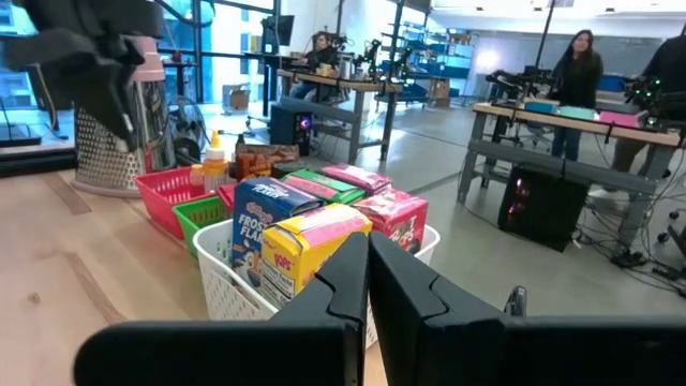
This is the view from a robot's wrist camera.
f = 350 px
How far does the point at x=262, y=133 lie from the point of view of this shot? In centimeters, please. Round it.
308 cm
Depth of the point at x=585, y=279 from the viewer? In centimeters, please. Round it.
164 cm
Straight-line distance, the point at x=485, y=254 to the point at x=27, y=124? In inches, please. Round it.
146 in
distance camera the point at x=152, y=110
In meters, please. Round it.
0.55 m
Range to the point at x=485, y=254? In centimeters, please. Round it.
174 cm
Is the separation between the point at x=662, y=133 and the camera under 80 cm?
no
